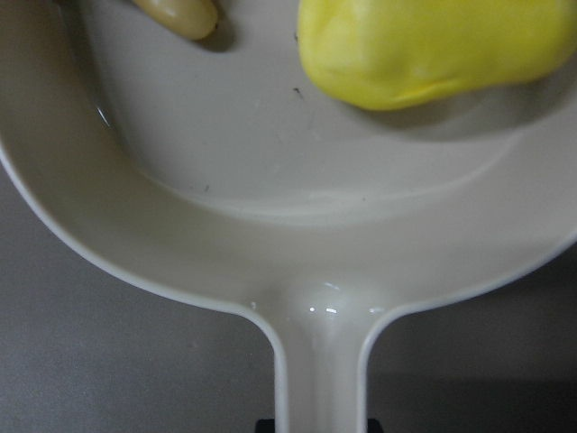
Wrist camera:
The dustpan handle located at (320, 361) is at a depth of 0.15 m.
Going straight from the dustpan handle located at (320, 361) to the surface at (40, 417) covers 0.19 m.
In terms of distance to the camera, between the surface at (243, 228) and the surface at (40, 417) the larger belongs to the surface at (40, 417).
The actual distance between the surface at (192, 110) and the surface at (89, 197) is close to 0.05 m.
